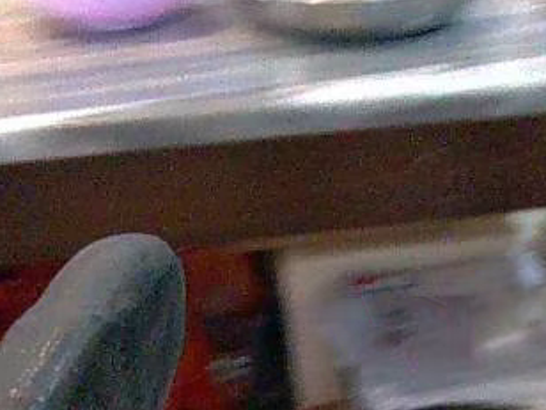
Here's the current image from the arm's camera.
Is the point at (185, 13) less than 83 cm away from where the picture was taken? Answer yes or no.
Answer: yes
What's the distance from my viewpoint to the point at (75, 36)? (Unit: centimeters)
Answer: Approximately 43.8 cm.
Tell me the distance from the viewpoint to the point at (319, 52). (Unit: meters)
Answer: Its depth is about 0.386 m.
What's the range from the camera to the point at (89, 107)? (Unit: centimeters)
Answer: It's roughly 35.6 cm from the lens.
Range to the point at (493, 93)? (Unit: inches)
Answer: Somewhere near 13.2 in.
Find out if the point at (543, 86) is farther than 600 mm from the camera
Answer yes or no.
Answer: no
